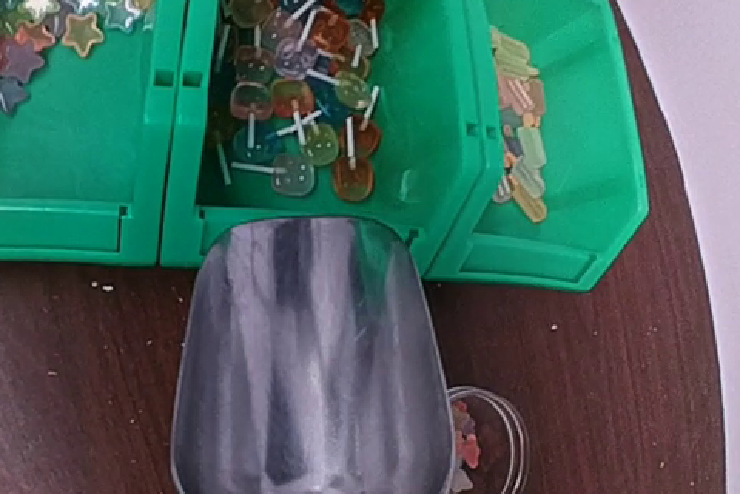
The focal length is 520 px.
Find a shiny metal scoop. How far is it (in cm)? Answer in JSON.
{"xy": [312, 448], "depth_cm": 9.3}
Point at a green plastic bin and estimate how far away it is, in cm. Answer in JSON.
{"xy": [597, 201], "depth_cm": 26.7}
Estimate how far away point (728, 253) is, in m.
0.457
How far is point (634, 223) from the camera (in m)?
0.247
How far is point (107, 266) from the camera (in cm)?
25.3
